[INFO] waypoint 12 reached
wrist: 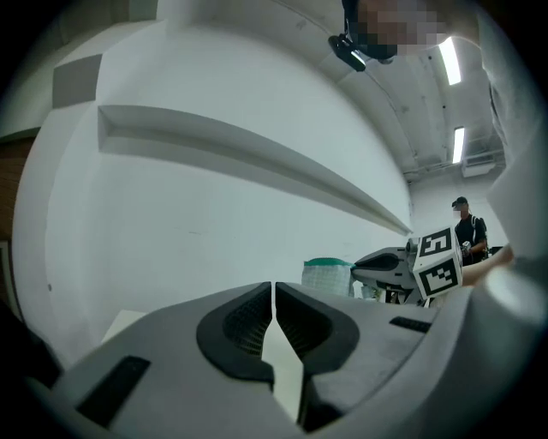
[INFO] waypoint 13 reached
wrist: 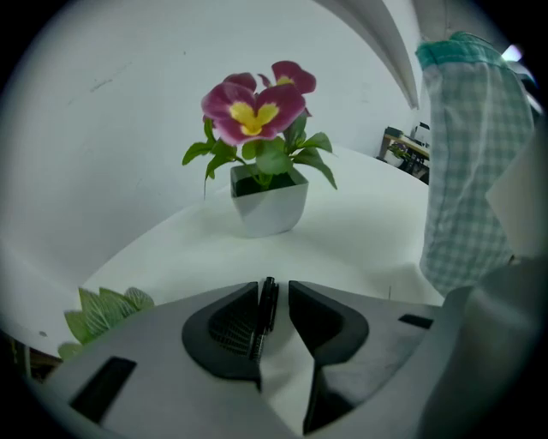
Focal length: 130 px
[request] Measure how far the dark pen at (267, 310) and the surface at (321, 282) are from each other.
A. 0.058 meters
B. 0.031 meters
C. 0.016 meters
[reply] A
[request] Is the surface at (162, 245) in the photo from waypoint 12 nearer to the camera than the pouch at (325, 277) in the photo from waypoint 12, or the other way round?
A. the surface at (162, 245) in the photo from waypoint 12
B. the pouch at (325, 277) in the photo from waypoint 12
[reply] B
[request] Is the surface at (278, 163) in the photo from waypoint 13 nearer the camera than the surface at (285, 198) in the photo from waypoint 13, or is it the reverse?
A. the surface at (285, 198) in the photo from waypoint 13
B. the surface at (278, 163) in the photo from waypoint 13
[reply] B
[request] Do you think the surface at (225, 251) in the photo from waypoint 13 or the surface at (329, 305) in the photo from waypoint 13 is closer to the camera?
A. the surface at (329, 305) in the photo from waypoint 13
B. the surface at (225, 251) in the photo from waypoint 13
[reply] A
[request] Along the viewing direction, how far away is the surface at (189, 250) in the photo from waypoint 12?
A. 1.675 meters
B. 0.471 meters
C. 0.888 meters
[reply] B
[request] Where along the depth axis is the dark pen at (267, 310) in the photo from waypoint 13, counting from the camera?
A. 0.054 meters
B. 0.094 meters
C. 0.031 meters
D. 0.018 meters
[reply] B
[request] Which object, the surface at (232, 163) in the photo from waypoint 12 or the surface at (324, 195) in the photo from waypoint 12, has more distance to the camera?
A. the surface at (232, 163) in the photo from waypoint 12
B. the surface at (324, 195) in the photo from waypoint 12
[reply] B
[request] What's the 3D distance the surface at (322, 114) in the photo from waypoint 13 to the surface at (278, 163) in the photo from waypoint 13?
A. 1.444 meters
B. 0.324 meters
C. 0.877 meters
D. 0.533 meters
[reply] D
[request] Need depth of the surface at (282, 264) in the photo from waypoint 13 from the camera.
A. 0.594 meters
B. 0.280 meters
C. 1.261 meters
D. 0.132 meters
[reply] D
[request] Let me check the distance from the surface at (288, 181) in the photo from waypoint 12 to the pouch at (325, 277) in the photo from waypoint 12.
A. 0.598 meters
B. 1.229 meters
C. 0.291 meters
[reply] A
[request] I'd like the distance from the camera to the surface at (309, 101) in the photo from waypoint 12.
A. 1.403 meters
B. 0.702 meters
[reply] B
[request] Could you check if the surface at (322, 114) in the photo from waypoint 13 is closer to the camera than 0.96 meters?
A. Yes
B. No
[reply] A
